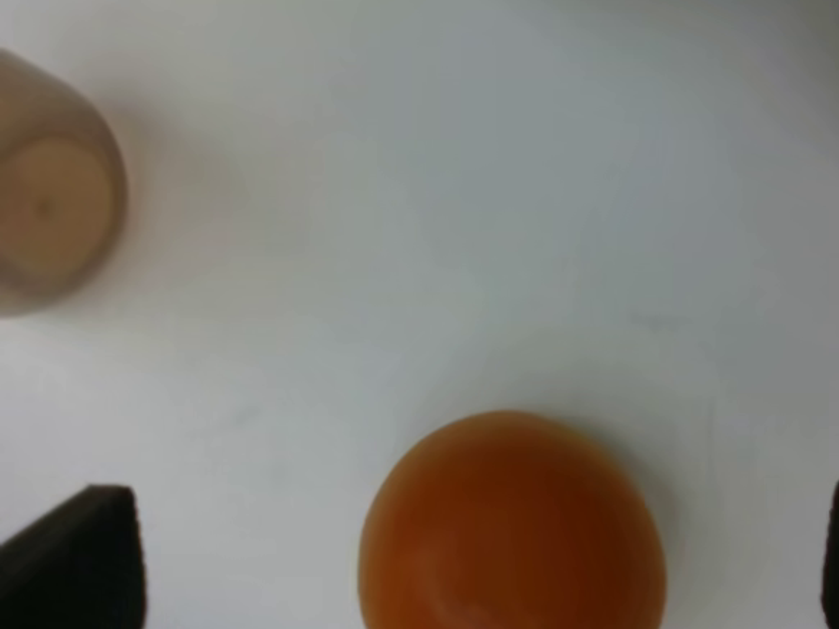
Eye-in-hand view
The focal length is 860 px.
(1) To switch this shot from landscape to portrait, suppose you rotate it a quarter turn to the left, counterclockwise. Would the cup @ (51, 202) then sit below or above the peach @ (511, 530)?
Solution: Below
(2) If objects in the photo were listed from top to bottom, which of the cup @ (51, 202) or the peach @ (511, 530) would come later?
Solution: The peach
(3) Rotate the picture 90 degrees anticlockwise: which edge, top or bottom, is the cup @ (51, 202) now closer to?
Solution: Bottom
